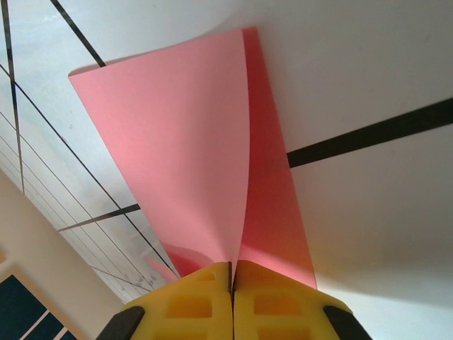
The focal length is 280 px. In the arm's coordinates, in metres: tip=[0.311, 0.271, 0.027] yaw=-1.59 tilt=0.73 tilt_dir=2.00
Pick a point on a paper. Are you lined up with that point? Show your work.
Paper: pixel (182, 113)
Spot straight below the gripper: (254, 248)
Offset right in the picture ≈ -0.027 m
Offset up in the picture ≈ 0.046 m
Picture right, in the arm's axes = (cos(yaw), sin(yaw)) = (cos(-1.59), sin(-1.59)) = (-0.019, -1.000)
Picture up, in the arm's axes = (-sin(yaw), cos(yaw)) = (1.000, -0.019)
Move = offset right × picture right + offset up × picture up = -0.027 × (-0.019, -1.000) + 0.046 × (1.000, -0.019) = (0.047, 0.026) m
New position = tip + move = (0.311, 0.271) + (0.047, 0.026) = (0.358, 0.297) m
Length of the move = √(0.047² + 0.026²) = 0.054 m
Lined up (within 0.02 m)? 0.054 ≥ 0.02, so no
